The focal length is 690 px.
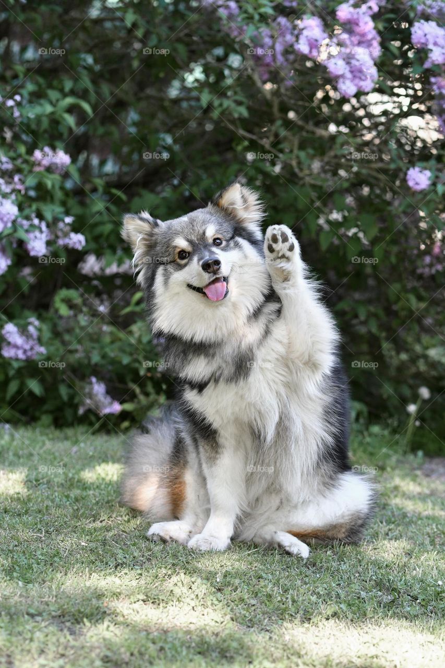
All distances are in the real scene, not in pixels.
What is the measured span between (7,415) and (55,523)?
276 centimetres

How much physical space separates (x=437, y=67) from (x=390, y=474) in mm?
2900

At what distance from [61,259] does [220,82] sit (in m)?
1.91

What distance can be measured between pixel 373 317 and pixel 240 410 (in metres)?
3.29

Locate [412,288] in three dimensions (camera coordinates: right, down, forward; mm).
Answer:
(1685, -400, 6098)

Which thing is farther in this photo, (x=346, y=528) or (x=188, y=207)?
(x=188, y=207)

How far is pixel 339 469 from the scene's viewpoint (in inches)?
136

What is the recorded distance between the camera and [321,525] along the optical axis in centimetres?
331

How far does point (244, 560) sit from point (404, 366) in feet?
13.4

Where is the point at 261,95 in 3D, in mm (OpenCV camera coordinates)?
(322, -1963, 5652)

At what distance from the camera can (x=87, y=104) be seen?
5.28 meters

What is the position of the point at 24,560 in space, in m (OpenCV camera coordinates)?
(-0.79, 0.90, 2.73)

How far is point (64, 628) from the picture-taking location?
219 cm

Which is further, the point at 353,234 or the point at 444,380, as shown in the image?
the point at 444,380

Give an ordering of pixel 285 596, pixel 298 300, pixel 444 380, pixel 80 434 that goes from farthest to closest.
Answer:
pixel 444 380
pixel 80 434
pixel 298 300
pixel 285 596

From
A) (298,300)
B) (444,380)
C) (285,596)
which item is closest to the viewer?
(285,596)

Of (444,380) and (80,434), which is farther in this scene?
(444,380)

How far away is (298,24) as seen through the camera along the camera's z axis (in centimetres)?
470

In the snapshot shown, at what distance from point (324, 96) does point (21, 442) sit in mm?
3584

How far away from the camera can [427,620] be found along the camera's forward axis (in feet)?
8.29

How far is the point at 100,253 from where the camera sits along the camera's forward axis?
5812 millimetres

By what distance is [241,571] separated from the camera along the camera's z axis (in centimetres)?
281

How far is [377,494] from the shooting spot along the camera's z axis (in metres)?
3.62
